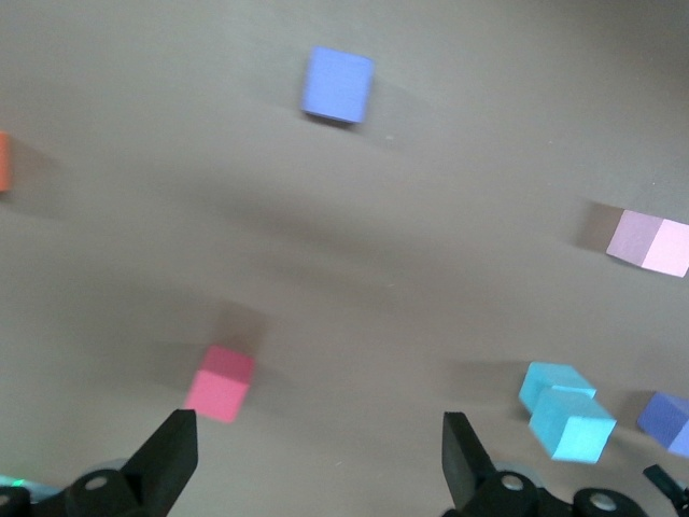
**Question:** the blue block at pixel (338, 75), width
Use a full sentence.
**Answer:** Width-wise, the blue block at pixel (338, 75) comes in at 60 mm.

